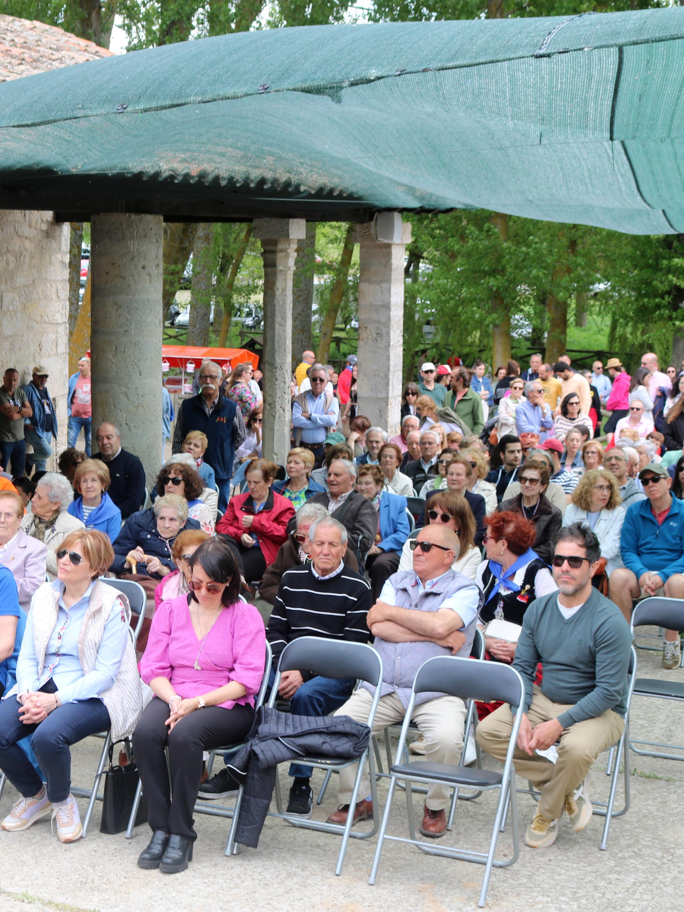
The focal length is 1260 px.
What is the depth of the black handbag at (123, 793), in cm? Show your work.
Opposite edges: (123, 765), (122, 831)
True size ≈ 25.8 cm
Apparent size = √((123 − 122)² + (831 − 765)²) = 66 px
Distance = focal length × true size / apparent size = 1260 × 25.8 / 66 = 492.5 cm
